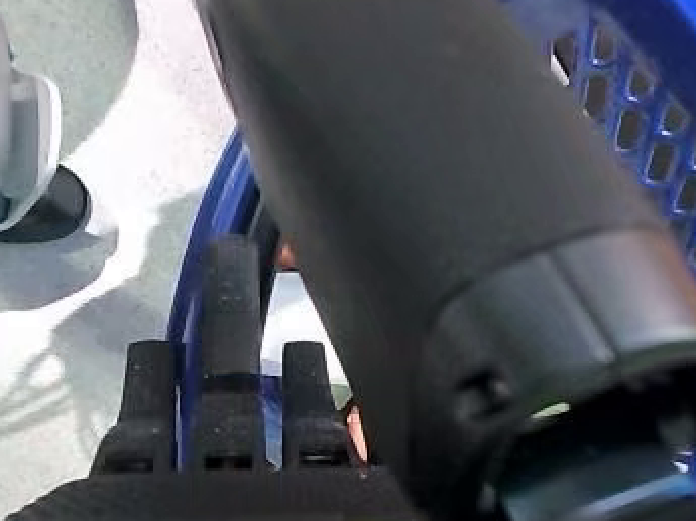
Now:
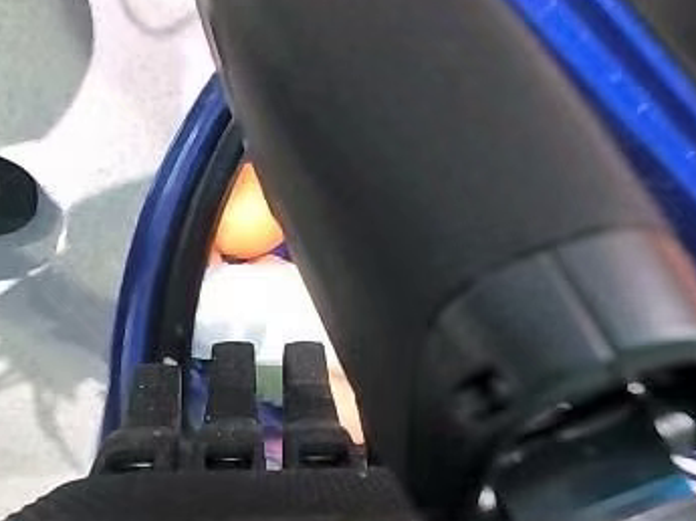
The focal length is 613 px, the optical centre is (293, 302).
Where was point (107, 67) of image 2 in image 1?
[162, 68]
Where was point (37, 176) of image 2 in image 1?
[87, 180]
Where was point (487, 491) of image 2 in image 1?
on the gripper
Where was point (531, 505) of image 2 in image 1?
on the gripper
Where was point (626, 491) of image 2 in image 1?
on the gripper
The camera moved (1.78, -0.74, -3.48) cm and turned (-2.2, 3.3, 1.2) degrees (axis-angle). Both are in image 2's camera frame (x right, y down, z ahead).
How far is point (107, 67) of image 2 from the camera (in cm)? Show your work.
In image 1: (162, 68)
Lens distortion: small
With the camera's turn undone = (162, 68) rotated by (2.2, -3.3, -1.2) degrees = (117, 40)
Disparity in y = 40 − 67 = -27 px
Pixels from centre = 40 − 302 = -262 px
Depth = (focal length × move down − pixels from centre × move ahead) ÷ disparity = (613 × (-0.74) − (-262) × (-3.48)) ÷ (-27) = (-453.62 − 911.76) ÷ (-27) = -1365.38 ÷ (-27) = 50.6 cm
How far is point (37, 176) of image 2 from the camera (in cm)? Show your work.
In image 1: (87, 180)
Lens distortion: small
With the camera's turn undone = (87, 180) rotated by (2.2, -3.3, -1.2) degrees = (42, 157)
Disparity in y = 157 − 176 = -19 px
Pixels from centre = 157 − 302 = -145 px
Depth = (focal length × move down − pixels from centre × move ahead) ÷ disparity = (613 × (-0.74) − (-145) × (-3.48)) ÷ (-19) = (-453.62 − 504.6) ÷ (-19) = -958.22 ÷ (-19) = 50.4 cm
